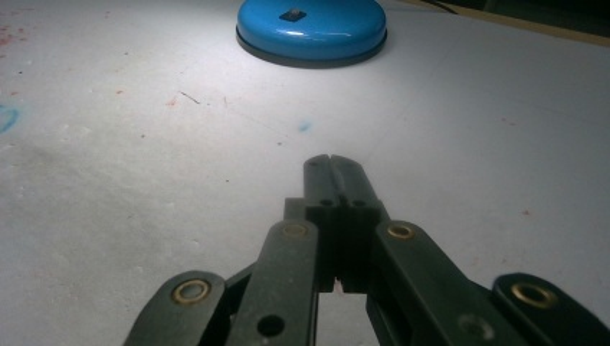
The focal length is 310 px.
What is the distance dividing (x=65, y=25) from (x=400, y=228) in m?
0.380

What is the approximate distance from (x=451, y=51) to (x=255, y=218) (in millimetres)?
248

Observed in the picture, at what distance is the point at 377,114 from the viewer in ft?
0.703

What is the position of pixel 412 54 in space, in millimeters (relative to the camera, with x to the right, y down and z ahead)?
(97, -107, 281)

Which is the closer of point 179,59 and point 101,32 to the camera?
point 179,59

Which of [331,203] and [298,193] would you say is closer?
[331,203]

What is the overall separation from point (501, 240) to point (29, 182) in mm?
241

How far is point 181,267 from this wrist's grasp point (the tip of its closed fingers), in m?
0.073

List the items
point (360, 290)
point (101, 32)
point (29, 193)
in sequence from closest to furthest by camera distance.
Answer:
point (360, 290) → point (29, 193) → point (101, 32)

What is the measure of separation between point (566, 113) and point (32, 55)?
0.420 meters

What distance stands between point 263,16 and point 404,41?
0.136 meters

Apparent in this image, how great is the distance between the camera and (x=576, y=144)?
0.646 ft

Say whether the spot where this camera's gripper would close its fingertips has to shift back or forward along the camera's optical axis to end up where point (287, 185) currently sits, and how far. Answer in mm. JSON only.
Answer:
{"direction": "forward", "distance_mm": 55}

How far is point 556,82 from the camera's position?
25.1cm

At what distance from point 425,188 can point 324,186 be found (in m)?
0.099

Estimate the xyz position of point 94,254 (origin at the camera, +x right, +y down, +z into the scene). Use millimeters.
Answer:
(-92, 36, 136)

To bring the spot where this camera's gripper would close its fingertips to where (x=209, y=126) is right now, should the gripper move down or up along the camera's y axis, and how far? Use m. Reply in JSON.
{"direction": "up", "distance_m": 0.037}

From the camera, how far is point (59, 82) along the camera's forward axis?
0.763 ft

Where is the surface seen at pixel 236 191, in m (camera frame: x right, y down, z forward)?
(-0.035, 0.010, 0.164)

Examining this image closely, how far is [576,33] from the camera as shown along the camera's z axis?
32.3 centimetres

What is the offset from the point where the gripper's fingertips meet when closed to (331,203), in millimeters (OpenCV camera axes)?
(-2, 2, -31)

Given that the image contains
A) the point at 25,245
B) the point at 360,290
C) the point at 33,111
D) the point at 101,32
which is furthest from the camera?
the point at 101,32

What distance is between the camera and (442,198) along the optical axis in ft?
0.537

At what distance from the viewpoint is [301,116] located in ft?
0.694

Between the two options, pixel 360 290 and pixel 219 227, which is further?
pixel 219 227

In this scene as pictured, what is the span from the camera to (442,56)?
0.279m

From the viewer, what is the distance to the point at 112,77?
240mm
